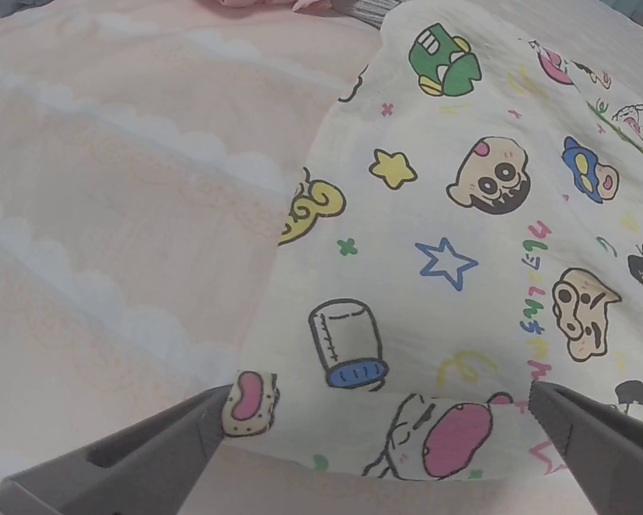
Question: Straight-line distance, the spot at (x=292, y=293) to the spot at (x=514, y=442)? I need it in millimeters. Reply in plain English.
Answer: About 99 mm apart.

Question: Depth estimate for the spot at (x=160, y=55), please. I need it in millimeters. Reply in plain English.
Answer: It's roughly 162 mm from the lens.

Question: Determine the distance from the spot at (x=500, y=66) to the spot at (x=279, y=367). I need it in millimeters. Reply in plain English.
Answer: About 203 mm apart.

Question: Tell me the distance between the camera and the spot at (x=279, y=367). I need it in millimeters. Reply in plain English.
Answer: 100 mm or so.

Question: distance from camera to the spot at (x=495, y=374)? I need it in millimeters. Reply in plain English.
Answer: It's 101 mm away.

Question: which is nearer, the spot at (x=500, y=66) or the spot at (x=514, y=442)
Reply in plain English.
Answer: Pretty sure it's the spot at (x=514, y=442).

